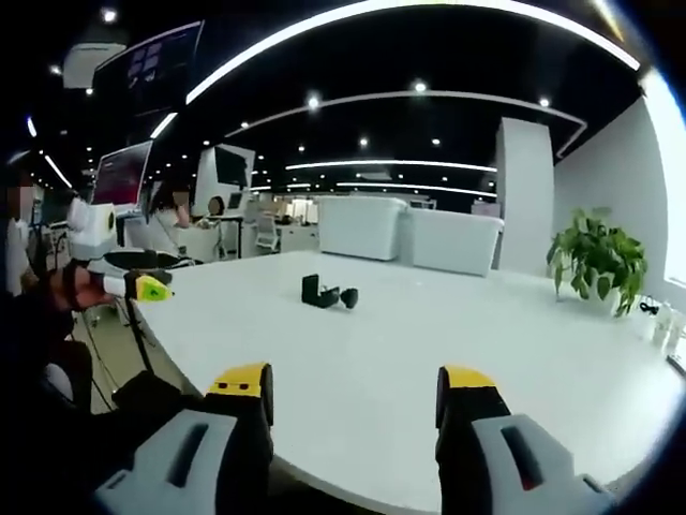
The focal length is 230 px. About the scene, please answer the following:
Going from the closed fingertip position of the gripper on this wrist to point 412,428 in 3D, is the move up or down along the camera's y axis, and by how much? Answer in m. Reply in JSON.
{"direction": "down", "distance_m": 0.088}

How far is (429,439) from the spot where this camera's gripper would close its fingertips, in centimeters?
10.4

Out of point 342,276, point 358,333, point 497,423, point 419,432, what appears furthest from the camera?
point 342,276

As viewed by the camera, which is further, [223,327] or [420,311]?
[420,311]

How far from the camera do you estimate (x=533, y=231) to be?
2.156 meters

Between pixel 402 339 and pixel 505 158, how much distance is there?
10.040 ft

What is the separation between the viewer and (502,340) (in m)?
0.296

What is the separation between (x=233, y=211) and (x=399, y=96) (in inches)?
100.82

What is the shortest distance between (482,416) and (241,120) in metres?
4.771

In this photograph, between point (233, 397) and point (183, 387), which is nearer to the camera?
point (233, 397)

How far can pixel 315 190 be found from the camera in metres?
4.962

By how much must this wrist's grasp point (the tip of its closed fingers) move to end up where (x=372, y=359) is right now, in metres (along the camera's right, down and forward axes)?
(0.013, 0.068, 0.128)

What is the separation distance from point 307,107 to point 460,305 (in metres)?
3.672

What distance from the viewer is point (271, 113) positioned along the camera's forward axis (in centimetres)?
320.0

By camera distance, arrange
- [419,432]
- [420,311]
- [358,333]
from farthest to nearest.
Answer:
1. [420,311]
2. [358,333]
3. [419,432]

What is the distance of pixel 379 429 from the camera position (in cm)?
14.6

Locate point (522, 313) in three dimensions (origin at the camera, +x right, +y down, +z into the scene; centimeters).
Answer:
(40.0, 13.0, 40.9)

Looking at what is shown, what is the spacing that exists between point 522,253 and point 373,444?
299.2cm

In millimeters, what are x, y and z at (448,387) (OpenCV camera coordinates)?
(40, 54, 77)

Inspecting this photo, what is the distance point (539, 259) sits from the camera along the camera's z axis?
2141mm

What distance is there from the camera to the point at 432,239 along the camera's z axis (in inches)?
34.51

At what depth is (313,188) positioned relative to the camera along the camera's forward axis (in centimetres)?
493.7

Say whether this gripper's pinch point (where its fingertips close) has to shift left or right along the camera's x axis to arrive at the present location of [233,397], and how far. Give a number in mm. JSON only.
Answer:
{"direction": "left", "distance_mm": 59}

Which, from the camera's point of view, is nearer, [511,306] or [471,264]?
[511,306]

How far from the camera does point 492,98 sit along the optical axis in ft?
6.357

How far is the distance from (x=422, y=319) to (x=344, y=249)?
2.346 ft

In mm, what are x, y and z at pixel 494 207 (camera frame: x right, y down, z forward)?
(1664, -597, 2221)
